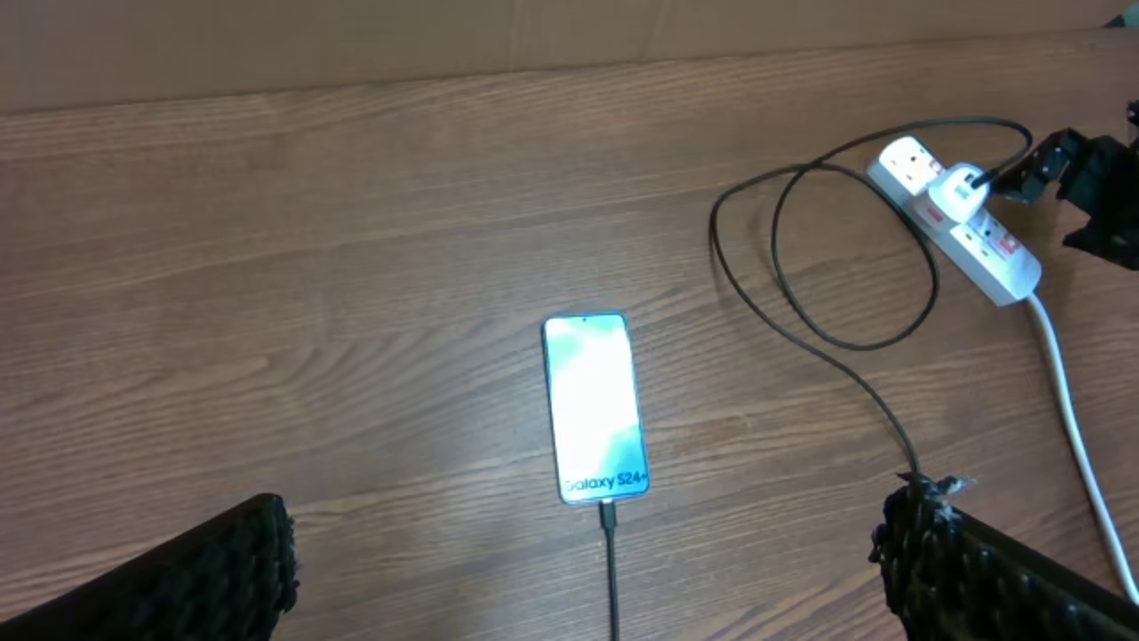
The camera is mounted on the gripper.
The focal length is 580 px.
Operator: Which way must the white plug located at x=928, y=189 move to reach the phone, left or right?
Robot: Left.
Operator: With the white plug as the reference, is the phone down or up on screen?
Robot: Down.
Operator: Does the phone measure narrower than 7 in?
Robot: Yes.
